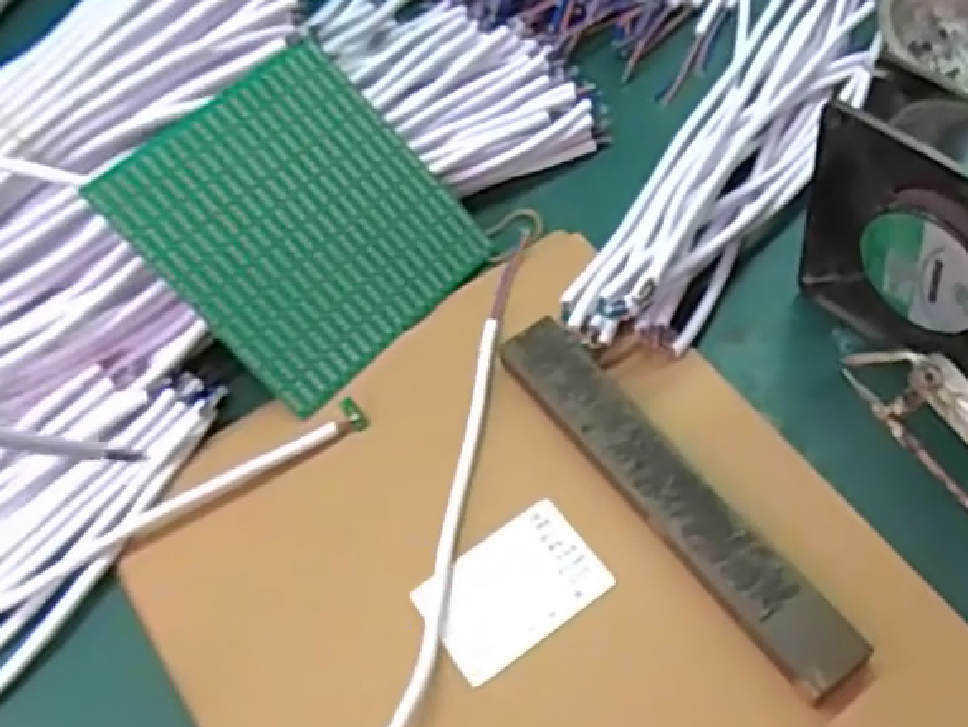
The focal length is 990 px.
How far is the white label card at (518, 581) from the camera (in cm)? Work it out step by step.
Endpoints: (443, 644), (582, 537)
True size ~ 7.1 cm
Size in pixels = sqrt((582 - 443)**2 + (644 - 537)**2) = 175 px
Distance from the camera = focal length * true size / size in pixels = 990 * 7.1 / 175 = 40.2 cm
